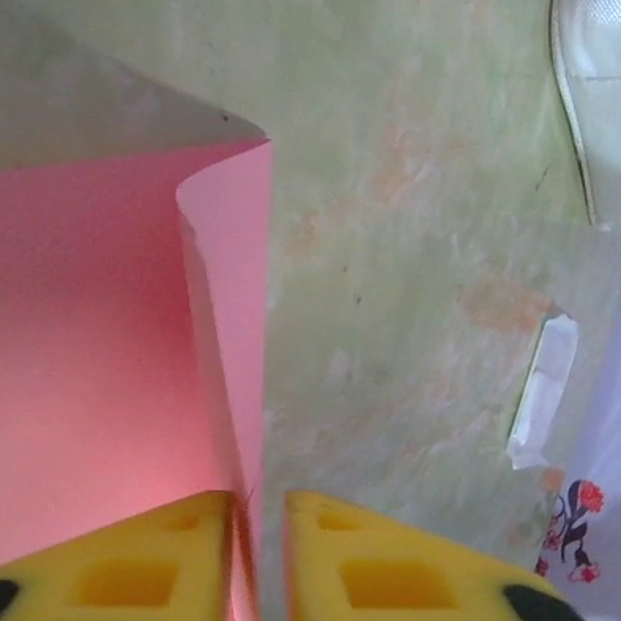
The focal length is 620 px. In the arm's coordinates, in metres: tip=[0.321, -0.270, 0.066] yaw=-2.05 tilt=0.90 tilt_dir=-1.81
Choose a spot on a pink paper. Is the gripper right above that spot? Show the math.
Pink paper: at (49, 399)
Where the gripper would land: (71, 385)
Gap right in the image ≈ -0.005 m
Gap up in the image ≈ -0.001 m
Image right, in the arm's axes = (cos(yaw), sin(yaw)) = (cos(-2.05), sin(-2.05)) = (-0.461, -0.887)
Image up, in the arm's axes = (-sin(yaw), cos(yaw)) = (0.887, -0.461)
Move = gap right × image right + gap up × image up = -0.005 × (-0.461, -0.887) + (-0.001) × (0.887, -0.461) = (0.001, 0.005) m
Goal = tip + move = (0.321, -0.270) + (0.001, 0.005) = (0.322, -0.265) m
Distance to move = √(0.001² + 0.005²) = 0.005 m
Lined up (within 0.02 m)? 0.005 < 0.02, so yes
